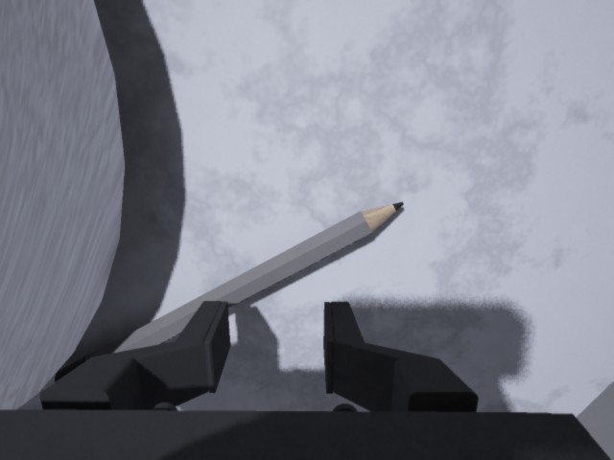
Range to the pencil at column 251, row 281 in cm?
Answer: Somewhere near 12.7 cm.
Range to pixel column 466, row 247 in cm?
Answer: Somewhere near 13.9 cm.
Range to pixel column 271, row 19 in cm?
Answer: Somewhere near 10.7 cm.
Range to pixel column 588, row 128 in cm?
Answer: Somewhere near 12.6 cm.
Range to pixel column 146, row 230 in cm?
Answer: Somewhere near 12.7 cm.
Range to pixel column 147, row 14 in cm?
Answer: Somewhere near 10.4 cm.
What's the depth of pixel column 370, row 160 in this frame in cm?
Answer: Pixel column 370, row 160 sits about 12.4 cm away.
